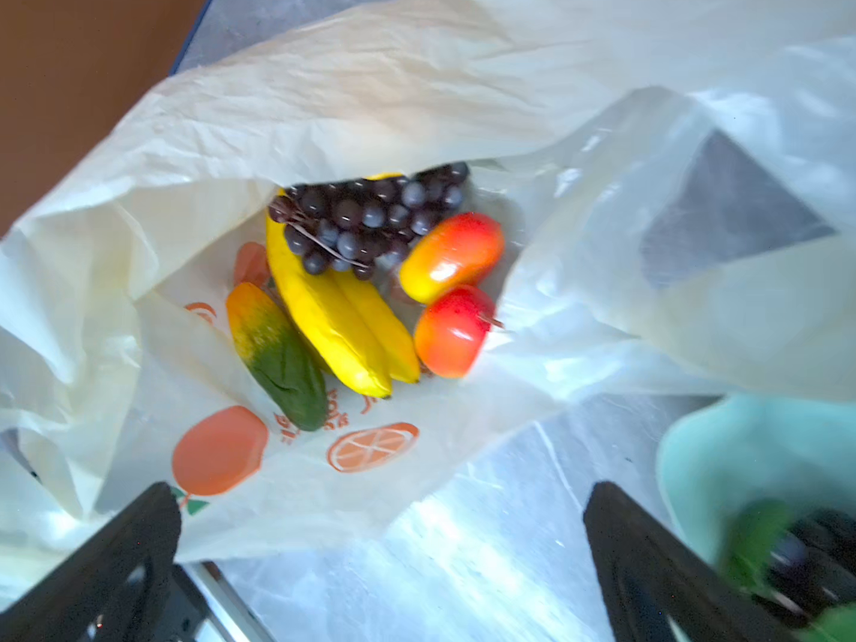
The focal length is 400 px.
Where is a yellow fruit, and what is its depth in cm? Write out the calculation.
Location: (326, 317)
Edges: (266, 225), (380, 397)
Size in pixels = √((380 - 266)² + (397 - 225)²) = 206 px
True size ≈ 14.8 cm
Distance from the camera = focal length × true size / size in pixels = 400 × 14.8 / 206 = 28.7 cm
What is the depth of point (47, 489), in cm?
15.7
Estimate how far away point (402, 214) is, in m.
0.280
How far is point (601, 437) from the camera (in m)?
0.267
